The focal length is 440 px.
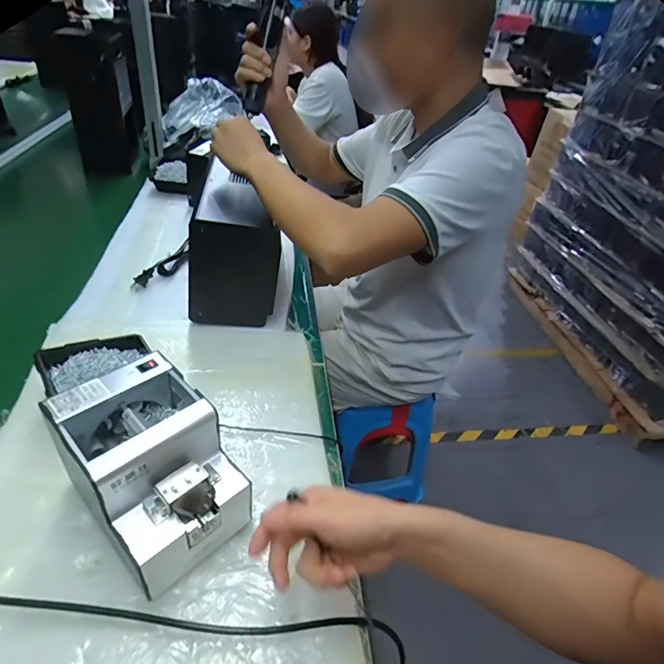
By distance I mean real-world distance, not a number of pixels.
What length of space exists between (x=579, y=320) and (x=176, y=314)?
5.811ft

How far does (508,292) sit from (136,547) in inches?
93.51

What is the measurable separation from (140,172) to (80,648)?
1337 millimetres

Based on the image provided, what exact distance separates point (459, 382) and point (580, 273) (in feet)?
2.462

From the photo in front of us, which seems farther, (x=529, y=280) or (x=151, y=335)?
(x=529, y=280)

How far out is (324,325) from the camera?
1126 millimetres

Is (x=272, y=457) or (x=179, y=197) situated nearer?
(x=272, y=457)

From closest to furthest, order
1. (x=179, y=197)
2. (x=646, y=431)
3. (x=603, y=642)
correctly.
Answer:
(x=603, y=642) < (x=179, y=197) < (x=646, y=431)

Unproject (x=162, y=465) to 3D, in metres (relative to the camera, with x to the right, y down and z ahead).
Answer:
(-0.172, 0.136, 0.451)

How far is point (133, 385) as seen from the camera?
0.464 meters

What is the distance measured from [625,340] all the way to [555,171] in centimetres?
96.3

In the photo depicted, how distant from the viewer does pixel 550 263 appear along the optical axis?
2.154 m

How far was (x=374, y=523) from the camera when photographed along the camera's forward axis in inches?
14.62

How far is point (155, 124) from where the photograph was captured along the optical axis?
1313 mm

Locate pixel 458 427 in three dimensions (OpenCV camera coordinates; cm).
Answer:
(53.0, 40.2, 184.7)

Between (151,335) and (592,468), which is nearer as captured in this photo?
(151,335)

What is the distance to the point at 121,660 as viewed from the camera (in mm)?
399

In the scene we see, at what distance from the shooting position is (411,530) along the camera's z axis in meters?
0.379

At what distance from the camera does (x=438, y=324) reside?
90.9 centimetres

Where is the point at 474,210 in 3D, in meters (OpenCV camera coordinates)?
(0.220, -0.187, 0.676)

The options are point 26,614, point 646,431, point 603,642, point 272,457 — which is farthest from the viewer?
point 646,431

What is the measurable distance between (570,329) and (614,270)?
1.166 feet

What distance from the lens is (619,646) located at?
360 millimetres
